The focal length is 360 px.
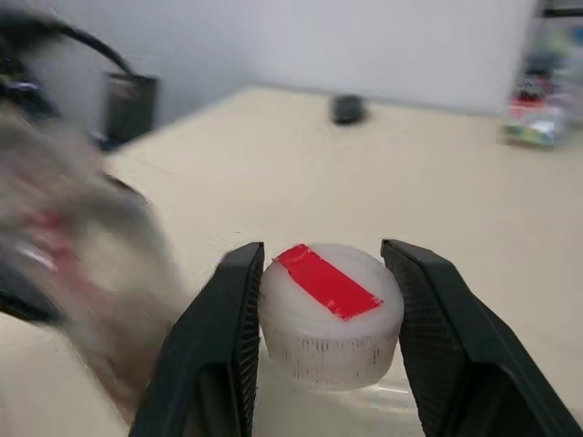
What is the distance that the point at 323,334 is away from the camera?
0.073 meters

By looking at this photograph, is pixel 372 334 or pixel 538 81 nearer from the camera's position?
pixel 372 334

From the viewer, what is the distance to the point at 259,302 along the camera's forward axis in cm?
8.5

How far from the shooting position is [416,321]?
75mm

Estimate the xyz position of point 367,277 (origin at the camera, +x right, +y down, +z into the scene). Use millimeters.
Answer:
(19, 14, 85)

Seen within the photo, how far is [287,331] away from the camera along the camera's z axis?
0.077 meters

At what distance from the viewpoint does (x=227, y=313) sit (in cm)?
6.5

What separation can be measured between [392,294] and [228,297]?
0.122ft

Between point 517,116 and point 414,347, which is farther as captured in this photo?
point 517,116

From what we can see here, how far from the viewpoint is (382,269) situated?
0.289 feet

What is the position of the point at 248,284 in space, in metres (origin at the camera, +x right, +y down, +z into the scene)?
(-0.008, 0.014, 0.075)

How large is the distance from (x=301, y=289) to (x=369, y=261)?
20mm

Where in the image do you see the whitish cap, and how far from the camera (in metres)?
(330, 319), 0.076 metres

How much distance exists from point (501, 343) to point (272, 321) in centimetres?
4.4

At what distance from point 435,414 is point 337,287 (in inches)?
1.21

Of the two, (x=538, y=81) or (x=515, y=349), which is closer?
(x=515, y=349)

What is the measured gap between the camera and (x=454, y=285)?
7.0 centimetres

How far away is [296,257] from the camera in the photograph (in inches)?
3.64
